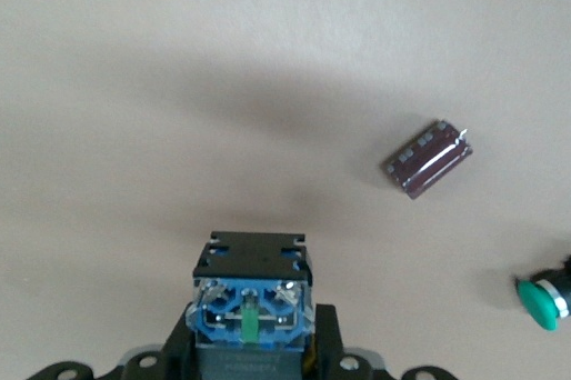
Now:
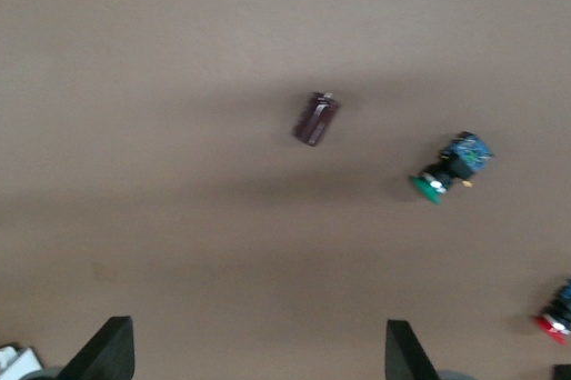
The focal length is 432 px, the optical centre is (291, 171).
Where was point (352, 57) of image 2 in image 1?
[509, 88]
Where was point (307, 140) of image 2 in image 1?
[410, 188]
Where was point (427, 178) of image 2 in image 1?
[548, 290]
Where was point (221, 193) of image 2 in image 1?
[244, 220]
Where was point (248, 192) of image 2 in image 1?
[284, 230]
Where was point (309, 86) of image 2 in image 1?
[431, 109]
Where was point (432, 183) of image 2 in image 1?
[556, 301]
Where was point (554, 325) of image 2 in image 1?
out of view
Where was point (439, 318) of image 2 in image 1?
out of view
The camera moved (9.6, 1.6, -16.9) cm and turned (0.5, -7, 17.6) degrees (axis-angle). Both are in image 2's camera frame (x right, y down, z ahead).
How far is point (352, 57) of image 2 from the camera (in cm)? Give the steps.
Match in image 1: (509, 88)
Lens distortion: small
Corrected for the turn = (509, 88) rotated by (-0.5, 7, -17.6) degrees = (540, 12)
Parallax in x = 540 - 352 = 188 px
Pixels from centre = 540 - 291 = 249 px
Depth = (focal length * move right - pixels from centre * move ahead) / parallax = (432 * 9.6 - 249 * (-16.9)) / 188 = (4147.2 - (-4208.1)) / 188 = 8355.3 / 188 = 44.4 cm
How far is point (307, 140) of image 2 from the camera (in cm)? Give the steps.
Match in image 1: (410, 188)
Lens distortion: small
Corrected for the turn = (410, 188) rotated by (-0.5, 7, -17.6) degrees = (468, 146)
Parallax in x = 468 - 307 = 161 px
Pixels from centre = 468 - 291 = 177 px
Depth = (focal length * move right - pixels from centre * move ahead) / parallax = (432 * 9.6 - 177 * (-16.9)) / 161 = (4147.2 - (-2991.3)) / 161 = 7138.5 / 161 = 44.3 cm
